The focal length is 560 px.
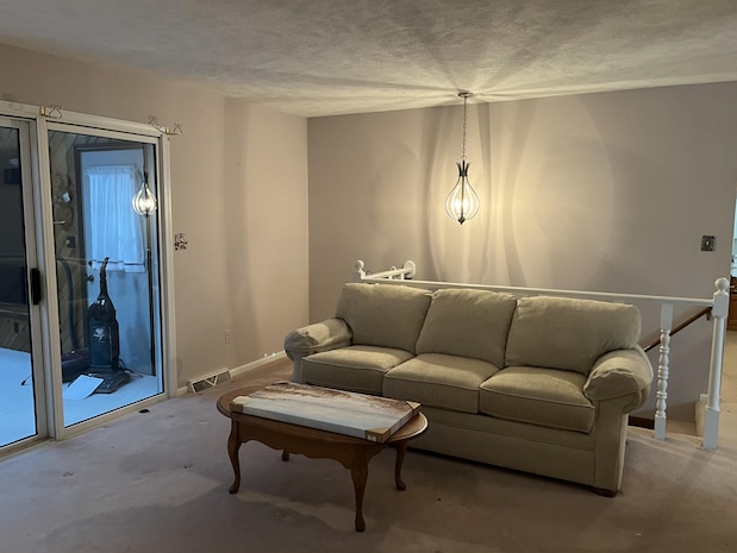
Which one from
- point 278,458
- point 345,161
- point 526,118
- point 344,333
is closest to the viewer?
point 278,458

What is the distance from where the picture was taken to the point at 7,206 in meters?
3.14

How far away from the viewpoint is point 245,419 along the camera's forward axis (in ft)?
8.57

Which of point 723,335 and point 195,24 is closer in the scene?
point 195,24

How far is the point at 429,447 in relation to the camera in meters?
3.19

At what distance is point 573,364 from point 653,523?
0.93 m

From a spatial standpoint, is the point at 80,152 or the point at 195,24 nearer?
the point at 195,24

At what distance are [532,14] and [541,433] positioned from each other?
2.05 m

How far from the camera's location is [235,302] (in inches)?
188

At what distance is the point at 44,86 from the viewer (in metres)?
3.21

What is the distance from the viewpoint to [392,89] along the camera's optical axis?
13.7 feet

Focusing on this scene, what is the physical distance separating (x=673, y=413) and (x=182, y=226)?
159 inches

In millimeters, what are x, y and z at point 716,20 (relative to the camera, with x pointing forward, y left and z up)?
(2626, -1643, 1210)

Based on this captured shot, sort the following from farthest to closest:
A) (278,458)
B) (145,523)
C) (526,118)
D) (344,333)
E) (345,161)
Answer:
1. (345,161)
2. (526,118)
3. (344,333)
4. (278,458)
5. (145,523)

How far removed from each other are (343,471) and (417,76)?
2574mm

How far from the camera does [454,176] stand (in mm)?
4966

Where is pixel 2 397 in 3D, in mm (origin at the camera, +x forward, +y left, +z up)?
(3335, 2195, -729)

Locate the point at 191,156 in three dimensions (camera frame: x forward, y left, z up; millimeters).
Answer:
(4233, 1354, 918)

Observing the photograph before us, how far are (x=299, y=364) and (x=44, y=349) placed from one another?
1524 millimetres

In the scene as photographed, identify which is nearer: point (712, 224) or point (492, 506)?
point (492, 506)

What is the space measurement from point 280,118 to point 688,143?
11.1ft

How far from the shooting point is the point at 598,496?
276 cm

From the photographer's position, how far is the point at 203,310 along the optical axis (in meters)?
4.45
